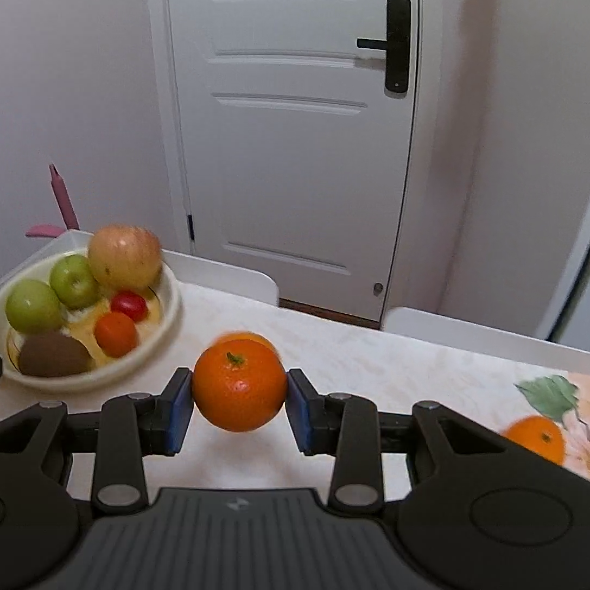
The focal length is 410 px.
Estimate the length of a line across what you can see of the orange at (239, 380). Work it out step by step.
True size ≈ 3.1 cm
Endpoints: (239, 339), (239, 431)
Size in the image = 431 − 339 = 92 px
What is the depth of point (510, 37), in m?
0.53
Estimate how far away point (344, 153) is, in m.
1.14
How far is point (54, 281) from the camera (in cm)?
37.6
